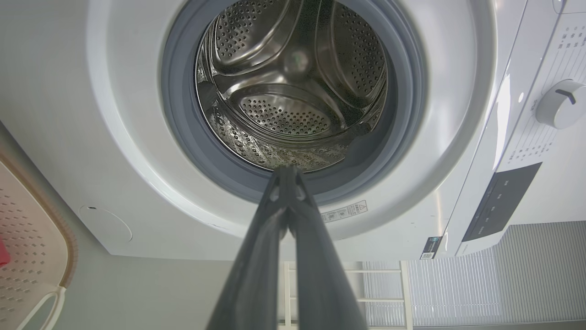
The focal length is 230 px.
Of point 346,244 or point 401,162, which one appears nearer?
point 401,162

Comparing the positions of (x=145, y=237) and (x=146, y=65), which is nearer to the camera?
(x=146, y=65)

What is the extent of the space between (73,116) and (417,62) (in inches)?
18.11

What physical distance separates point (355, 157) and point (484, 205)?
215 millimetres

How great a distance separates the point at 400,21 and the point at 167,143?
0.35 meters

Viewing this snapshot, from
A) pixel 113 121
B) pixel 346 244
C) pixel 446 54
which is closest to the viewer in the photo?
pixel 446 54

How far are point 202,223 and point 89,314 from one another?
370 millimetres

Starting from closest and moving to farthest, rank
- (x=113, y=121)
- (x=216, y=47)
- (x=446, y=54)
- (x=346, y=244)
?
(x=446, y=54)
(x=113, y=121)
(x=346, y=244)
(x=216, y=47)

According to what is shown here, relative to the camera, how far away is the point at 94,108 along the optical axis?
11.71 inches

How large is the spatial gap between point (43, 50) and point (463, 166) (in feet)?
1.86

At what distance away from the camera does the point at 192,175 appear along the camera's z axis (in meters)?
0.38

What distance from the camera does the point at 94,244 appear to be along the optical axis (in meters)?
0.50

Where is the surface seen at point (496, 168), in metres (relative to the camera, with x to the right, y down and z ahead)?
(0.292, 0.013, 0.311)

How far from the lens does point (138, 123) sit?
32.8cm

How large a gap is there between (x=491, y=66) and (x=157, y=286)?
91.9cm

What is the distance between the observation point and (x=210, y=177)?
0.37 meters

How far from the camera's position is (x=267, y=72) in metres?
0.65

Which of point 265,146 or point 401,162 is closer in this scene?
point 401,162

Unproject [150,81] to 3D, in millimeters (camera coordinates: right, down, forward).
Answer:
(-186, -103, 294)

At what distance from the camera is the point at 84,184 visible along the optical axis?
0.38 meters

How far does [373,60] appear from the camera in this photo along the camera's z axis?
593mm

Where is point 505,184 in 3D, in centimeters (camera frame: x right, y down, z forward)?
(32.3, 3.8, 32.9)

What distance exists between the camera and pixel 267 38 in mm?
595
